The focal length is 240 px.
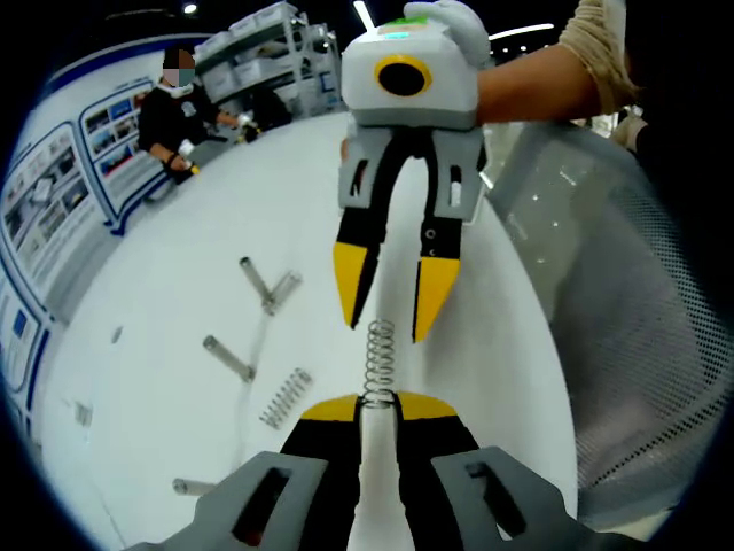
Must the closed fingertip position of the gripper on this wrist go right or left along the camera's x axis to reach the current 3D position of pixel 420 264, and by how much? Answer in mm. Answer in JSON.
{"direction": "right", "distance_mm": 23}

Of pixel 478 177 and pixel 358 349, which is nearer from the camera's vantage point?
pixel 478 177

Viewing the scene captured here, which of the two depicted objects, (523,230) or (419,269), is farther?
(523,230)

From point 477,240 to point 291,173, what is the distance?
0.441 m

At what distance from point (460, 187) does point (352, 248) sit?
7.0 cm

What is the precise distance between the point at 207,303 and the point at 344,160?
240 millimetres

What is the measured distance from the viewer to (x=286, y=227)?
333mm

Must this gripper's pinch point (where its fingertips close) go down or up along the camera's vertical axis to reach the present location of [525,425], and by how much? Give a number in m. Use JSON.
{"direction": "down", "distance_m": 0.043}

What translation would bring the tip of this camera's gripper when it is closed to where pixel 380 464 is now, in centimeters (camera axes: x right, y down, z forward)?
(0.2, 6.1, 1.1)

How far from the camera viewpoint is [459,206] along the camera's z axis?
122 millimetres

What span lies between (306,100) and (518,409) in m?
2.367

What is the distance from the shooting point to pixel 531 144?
0.238 m

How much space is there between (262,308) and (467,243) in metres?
0.233

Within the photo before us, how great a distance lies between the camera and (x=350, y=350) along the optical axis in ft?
0.625

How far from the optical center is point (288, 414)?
15.7 cm

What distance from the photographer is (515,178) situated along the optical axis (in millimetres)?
277

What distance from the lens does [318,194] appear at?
0.394 metres

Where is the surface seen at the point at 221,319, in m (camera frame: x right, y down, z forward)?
(-0.164, 0.042, 0.230)

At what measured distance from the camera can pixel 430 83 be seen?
0.088 m

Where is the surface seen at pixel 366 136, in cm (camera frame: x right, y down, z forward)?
(-0.3, -9.1, 13.4)

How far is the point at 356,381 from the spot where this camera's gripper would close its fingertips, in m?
0.060

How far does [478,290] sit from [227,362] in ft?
0.729

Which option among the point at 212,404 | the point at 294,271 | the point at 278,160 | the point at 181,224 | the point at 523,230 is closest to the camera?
the point at 212,404

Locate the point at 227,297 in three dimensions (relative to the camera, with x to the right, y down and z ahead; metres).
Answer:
(-0.169, 0.020, 0.252)

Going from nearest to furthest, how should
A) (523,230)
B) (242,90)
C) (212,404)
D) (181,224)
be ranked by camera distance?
1. (212,404)
2. (523,230)
3. (181,224)
4. (242,90)

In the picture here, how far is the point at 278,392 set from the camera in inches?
6.72

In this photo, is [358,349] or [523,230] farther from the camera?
[523,230]
